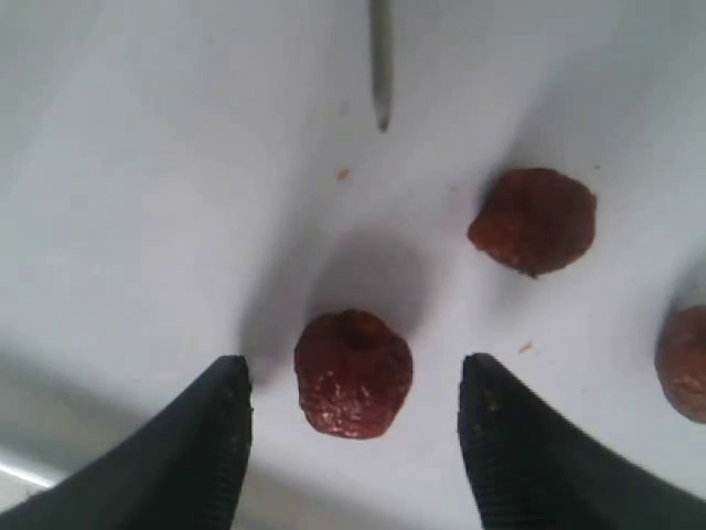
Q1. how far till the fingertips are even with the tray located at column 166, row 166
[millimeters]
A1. 12 mm

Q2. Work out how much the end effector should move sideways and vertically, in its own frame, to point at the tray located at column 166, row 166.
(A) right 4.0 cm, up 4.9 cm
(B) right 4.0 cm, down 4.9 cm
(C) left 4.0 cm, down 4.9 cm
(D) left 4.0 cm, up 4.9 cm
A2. D

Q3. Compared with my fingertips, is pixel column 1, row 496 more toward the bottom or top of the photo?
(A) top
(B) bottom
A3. B

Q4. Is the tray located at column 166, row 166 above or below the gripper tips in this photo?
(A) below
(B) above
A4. B

